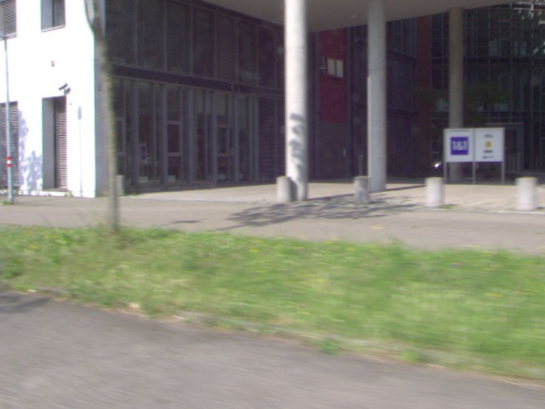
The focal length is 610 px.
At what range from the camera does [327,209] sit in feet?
44.0

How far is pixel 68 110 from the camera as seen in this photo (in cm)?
1969

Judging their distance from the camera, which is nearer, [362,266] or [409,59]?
[362,266]

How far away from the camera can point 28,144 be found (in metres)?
21.1

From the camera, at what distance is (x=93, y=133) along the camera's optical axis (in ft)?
62.3

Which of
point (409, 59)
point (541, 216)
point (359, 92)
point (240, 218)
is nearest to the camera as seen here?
point (541, 216)

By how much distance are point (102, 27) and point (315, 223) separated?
493 cm

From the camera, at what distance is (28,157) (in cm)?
2113

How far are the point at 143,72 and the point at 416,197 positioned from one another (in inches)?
413

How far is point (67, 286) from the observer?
6986mm

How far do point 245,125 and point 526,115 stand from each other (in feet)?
72.2

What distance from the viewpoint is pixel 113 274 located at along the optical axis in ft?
23.3

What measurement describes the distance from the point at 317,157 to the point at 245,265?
23788mm

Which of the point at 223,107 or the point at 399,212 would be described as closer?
the point at 399,212

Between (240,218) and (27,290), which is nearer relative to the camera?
(27,290)

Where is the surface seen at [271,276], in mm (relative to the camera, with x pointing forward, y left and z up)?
(6439, 0, -721)

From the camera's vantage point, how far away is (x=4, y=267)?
25.0 ft

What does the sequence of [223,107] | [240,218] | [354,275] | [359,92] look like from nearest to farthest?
[354,275]
[240,218]
[223,107]
[359,92]

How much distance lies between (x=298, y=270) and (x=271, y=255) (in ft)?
2.28

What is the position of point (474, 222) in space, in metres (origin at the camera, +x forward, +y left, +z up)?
(10.45, -3.50, -0.30)

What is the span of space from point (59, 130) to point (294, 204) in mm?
10187

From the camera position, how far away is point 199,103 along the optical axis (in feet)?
85.2

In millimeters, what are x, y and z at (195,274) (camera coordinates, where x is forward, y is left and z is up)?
(6898, 848, -737)
